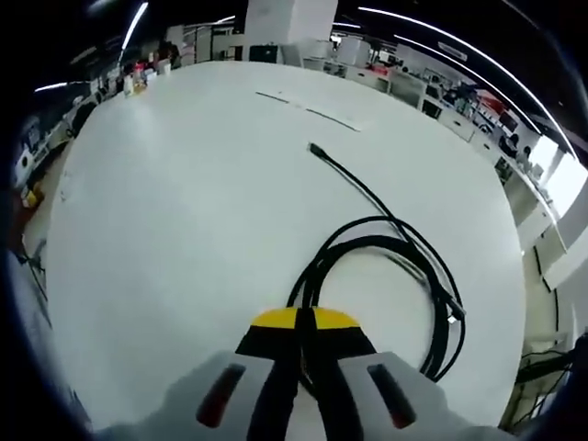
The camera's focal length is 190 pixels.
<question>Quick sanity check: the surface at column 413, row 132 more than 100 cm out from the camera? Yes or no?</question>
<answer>No</answer>
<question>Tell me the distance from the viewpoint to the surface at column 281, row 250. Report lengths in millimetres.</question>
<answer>153 mm</answer>
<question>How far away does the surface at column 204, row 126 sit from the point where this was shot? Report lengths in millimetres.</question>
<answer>272 mm</answer>
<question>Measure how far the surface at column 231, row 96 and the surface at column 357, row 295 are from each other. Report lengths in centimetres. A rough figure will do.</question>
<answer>51 cm</answer>
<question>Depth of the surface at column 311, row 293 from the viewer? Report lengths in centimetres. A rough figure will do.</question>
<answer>13 cm</answer>
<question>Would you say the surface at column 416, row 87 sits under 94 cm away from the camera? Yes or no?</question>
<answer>No</answer>
